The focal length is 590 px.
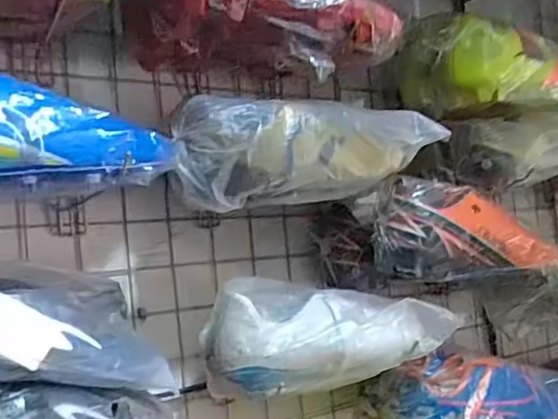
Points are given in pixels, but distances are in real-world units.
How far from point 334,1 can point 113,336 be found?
36.8 cm

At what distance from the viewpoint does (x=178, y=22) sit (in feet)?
1.870

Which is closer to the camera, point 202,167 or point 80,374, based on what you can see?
point 80,374

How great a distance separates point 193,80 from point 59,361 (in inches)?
14.56

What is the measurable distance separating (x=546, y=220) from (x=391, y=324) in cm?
53.6

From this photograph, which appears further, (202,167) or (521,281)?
(521,281)

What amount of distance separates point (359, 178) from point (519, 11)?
1.851 feet

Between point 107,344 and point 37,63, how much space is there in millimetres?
313

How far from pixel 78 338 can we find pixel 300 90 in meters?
0.435

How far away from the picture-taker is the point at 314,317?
22.59 inches

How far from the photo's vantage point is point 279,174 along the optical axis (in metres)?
0.565

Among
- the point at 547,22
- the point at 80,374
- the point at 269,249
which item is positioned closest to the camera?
the point at 80,374

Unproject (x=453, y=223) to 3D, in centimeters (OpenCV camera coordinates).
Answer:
(19.1, 1.5, 64.2)

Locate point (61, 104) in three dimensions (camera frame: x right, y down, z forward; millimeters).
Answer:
(-170, -82, 486)

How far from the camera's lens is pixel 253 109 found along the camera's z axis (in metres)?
0.567

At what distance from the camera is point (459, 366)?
0.669 metres

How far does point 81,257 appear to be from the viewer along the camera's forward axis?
2.090 feet

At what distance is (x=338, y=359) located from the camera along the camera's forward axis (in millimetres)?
570

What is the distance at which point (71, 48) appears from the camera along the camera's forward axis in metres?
0.658

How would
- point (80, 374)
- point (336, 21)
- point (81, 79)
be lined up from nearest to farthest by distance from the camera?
point (80, 374) < point (336, 21) < point (81, 79)

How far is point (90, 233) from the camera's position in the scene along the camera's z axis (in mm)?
643

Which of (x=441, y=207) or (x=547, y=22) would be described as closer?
(x=441, y=207)

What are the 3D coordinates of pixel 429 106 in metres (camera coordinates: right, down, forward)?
(0.191, -0.130, 0.746)
